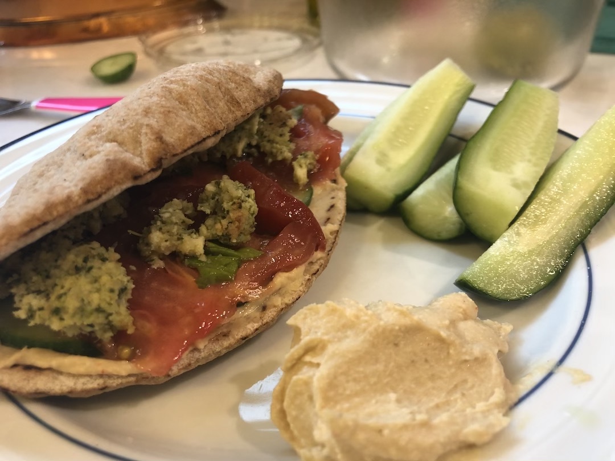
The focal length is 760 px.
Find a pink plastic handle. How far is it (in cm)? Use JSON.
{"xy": [74, 104], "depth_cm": 46.6}
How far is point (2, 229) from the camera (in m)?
0.267
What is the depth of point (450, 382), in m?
0.267
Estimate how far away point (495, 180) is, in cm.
34.5
